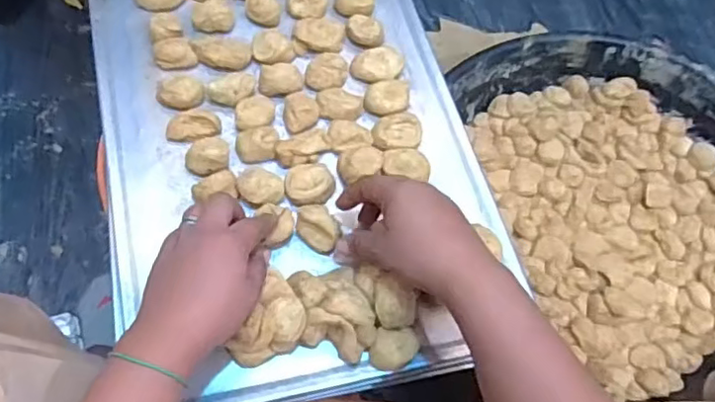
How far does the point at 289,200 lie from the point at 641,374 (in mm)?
557

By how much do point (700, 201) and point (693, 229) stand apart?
0.043 meters

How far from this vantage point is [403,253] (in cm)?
42.8

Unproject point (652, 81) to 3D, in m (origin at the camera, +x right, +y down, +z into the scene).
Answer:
(0.428, -0.176, 0.943)

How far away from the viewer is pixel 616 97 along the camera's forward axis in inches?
37.15

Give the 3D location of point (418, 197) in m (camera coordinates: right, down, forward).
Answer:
(0.041, -0.003, 0.434)

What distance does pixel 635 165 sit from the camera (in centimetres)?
93.8

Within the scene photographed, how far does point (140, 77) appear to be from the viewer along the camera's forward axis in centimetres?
55.9

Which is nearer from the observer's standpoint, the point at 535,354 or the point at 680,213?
the point at 535,354

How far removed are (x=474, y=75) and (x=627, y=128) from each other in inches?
10.18

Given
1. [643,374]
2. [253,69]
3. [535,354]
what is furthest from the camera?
[643,374]

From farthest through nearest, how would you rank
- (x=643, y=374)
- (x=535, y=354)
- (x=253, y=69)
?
(x=643, y=374), (x=253, y=69), (x=535, y=354)

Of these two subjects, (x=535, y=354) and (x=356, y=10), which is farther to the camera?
(x=356, y=10)

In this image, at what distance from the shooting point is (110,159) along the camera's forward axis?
512 millimetres

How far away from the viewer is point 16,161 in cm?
89.7

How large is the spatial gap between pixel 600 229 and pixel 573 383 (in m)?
0.573

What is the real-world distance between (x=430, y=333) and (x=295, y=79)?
0.865 ft

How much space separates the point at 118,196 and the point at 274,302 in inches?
6.62

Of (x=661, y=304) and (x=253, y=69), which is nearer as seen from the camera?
(x=253, y=69)

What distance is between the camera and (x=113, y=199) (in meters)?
0.501

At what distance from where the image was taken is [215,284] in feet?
1.346

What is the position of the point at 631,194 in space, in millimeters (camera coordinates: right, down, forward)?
(391, -10, 924)

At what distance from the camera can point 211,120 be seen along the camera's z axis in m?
0.541
